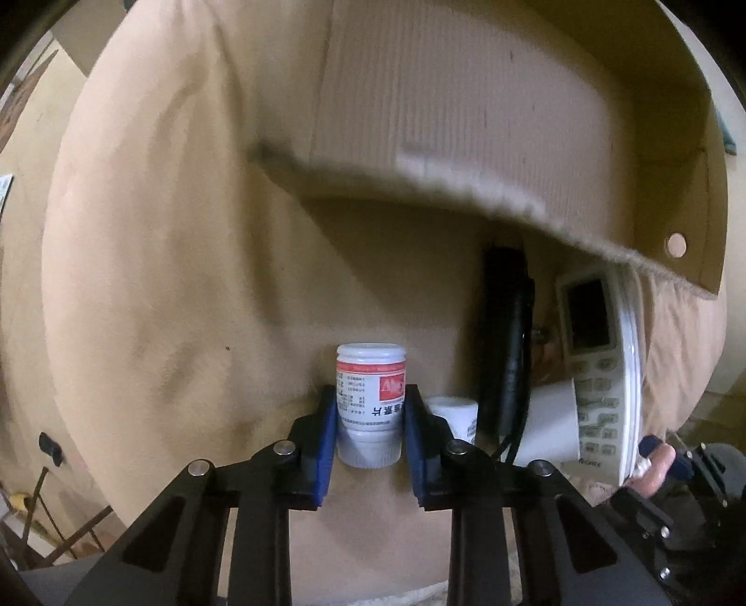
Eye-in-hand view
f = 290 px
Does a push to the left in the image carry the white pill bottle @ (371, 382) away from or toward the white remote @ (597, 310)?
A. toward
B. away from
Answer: B.
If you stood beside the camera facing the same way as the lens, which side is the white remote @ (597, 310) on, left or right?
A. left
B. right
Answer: B.
